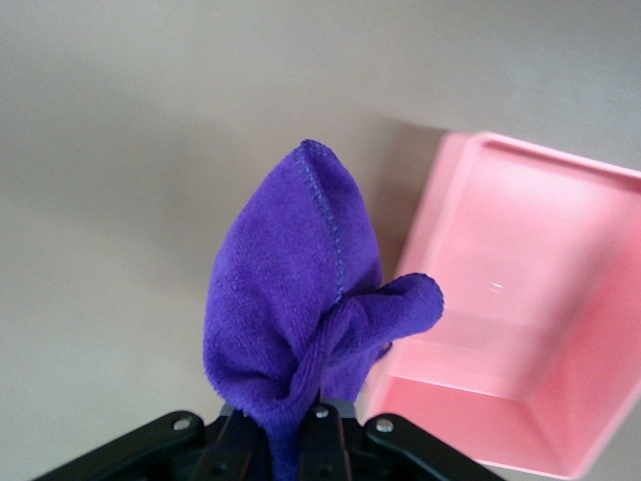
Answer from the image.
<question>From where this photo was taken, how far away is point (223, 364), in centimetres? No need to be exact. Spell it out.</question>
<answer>twelve centimetres</answer>
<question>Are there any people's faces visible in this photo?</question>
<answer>No, none are visible.</answer>
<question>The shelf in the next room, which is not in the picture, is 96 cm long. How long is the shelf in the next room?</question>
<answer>96 cm</answer>
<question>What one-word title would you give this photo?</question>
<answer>Grasped</answer>
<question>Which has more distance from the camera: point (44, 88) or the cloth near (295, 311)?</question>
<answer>point (44, 88)</answer>
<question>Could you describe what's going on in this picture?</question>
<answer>A black gripper at the bottom of the view is holding a bunched-up purple cloth with a stitched edge. To the right, an empty pink plastic container sits on a plain, light grey surface.</answer>
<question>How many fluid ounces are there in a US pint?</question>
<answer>There are 16 US fluid ounces in a US pint.</answer>
